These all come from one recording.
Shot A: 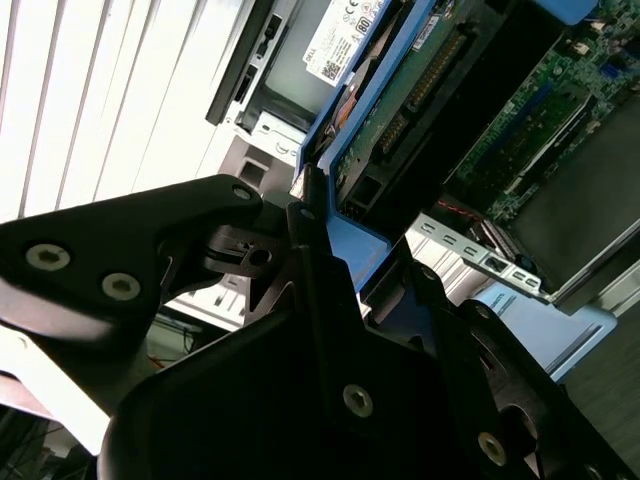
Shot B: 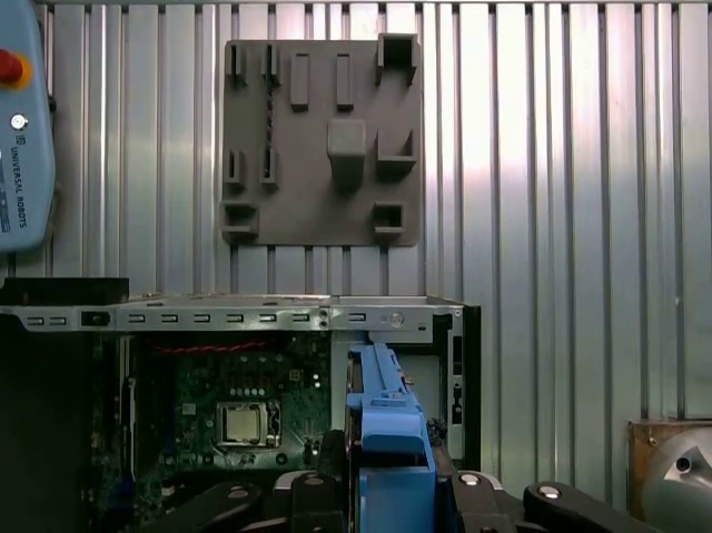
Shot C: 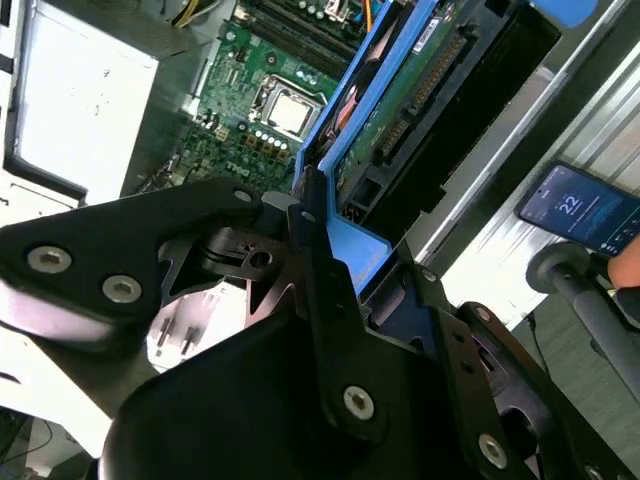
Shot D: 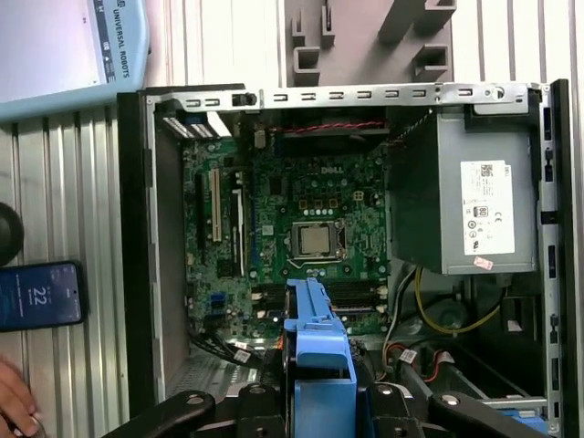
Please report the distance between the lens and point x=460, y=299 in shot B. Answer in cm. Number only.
46.5
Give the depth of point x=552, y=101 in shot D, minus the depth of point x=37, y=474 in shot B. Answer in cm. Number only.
-7.2
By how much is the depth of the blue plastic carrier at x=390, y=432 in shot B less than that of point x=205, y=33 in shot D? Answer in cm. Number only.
32.8
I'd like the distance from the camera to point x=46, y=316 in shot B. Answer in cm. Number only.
29.2
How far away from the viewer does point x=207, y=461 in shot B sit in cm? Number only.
44.5
